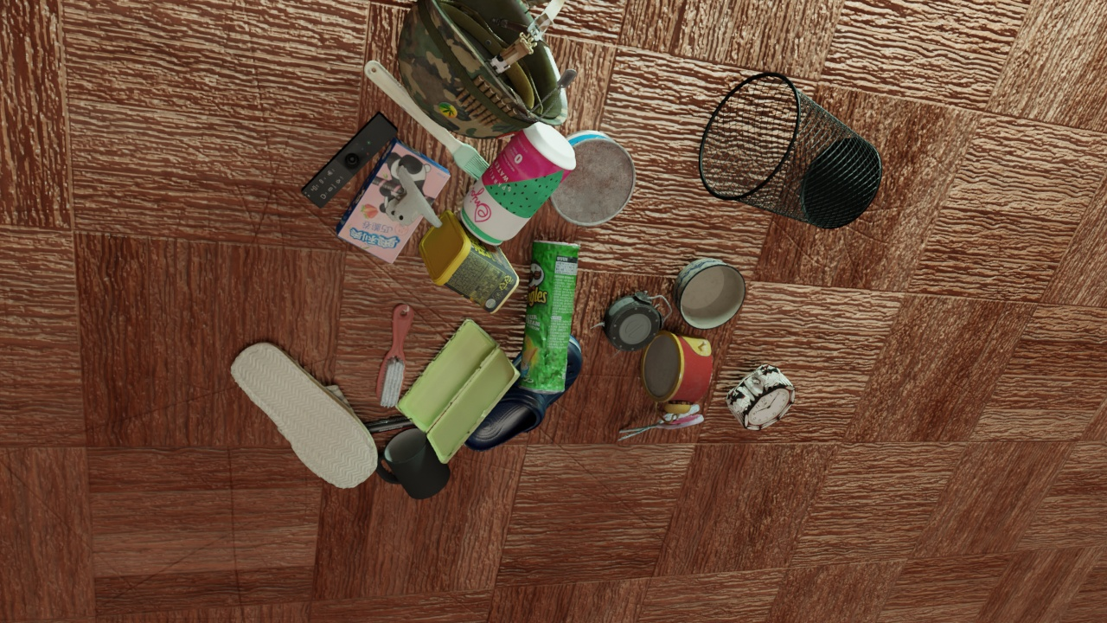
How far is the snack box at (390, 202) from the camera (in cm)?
108.1
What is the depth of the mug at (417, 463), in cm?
127.4
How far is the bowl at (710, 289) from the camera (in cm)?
128.2
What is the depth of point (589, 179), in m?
1.119
